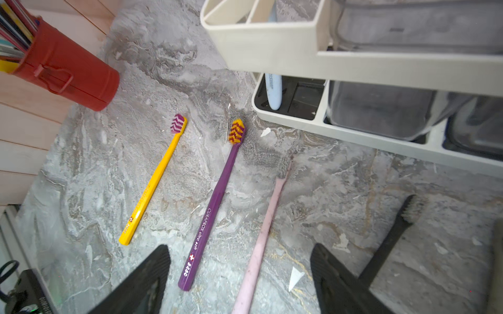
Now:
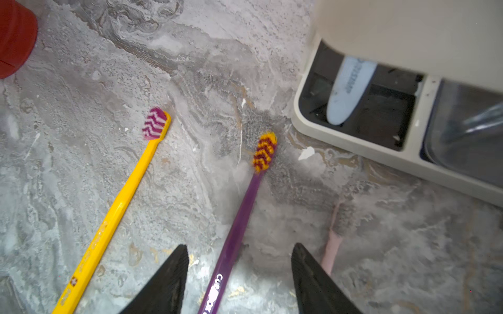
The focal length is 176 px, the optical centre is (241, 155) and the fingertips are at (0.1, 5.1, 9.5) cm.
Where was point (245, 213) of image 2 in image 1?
[227, 172]
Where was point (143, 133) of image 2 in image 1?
[171, 130]
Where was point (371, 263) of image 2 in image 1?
[304, 198]
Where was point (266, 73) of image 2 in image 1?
[242, 86]
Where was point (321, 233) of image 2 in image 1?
[273, 181]
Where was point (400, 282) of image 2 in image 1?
[323, 209]
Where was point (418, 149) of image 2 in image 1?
[323, 117]
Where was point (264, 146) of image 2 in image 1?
[234, 127]
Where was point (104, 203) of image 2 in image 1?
[149, 175]
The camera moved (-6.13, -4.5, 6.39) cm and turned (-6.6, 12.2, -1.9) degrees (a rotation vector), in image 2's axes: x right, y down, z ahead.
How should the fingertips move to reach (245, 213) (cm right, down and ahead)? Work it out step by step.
In image 1: (227, 172)
Lens distortion: small
Corrected for the turn = (227, 172) rotated by (6.6, -12.2, 1.9) degrees = (188, 151)
Disparity in y = 151 − 213 = -62 px
Pixels from centre = 151 − 155 = -4 px
Depth = (focal length × move down − pixels from centre × move ahead) ÷ disparity = (176 × (-4.5) − (-4) × 6.39) ÷ (-62) = (-792 − (-25.56)) ÷ (-62) = -766.44 ÷ (-62) = 12.4 cm
Right of the camera ≈ 0.3 cm
Down from the camera ≈ 3.9 cm
From the fingertips = (right, down, depth) − fingertips = (0.3, 3.9, 12.4) − (0.1, 5.1, 9.5) = (0.2, -1.2, 2.9) cm
Between the fingers? no
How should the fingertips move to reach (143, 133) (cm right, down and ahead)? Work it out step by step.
In image 1: (171, 130)
Lens distortion: small
Corrected for the turn = (171, 130) rotated by (6.6, -12.2, 1.9) degrees = (122, 101)
Disparity in y = 101 − 133 = -32 px
Pixels from centre = 101 − 155 = -54 px
Depth = (focal length × move down − pixels from centre × move ahead) ÷ disparity = (176 × (-4.5) − (-54) × 6.39) ÷ (-32) = (-792 − (-345.06)) ÷ (-32) = -446.94 ÷ (-32) = 14.0 cm
Right of the camera ≈ -7.7 cm
Down from the camera ≈ -1.6 cm
From the fingertips = (right, down, depth) − fingertips = (-7.7, -1.6, 14.0) − (0.1, 5.1, 9.5) = (-7.8, -6.7, 4.5) cm
Between the fingers? no
